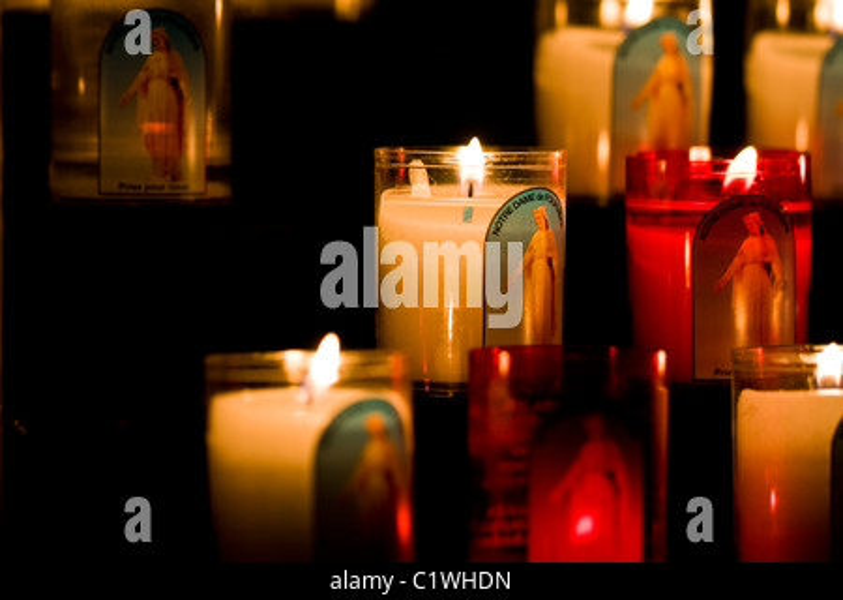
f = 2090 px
Q: What is the real-world size of the candle rim @ 300,366 at its longest? Measure in inches. Round it. Say it as you would aloud.
A: two inches
Q: Give your best guess for how wide the red votive candle @ 718,254 is. Measure in inches. Round it. Say it as you would aloud.
A: two inches
Q: What is the distance between the camera and the candle rim @ 300,366? Measure in inches. Round it. Say it as you would aloud.
A: twenty-two inches
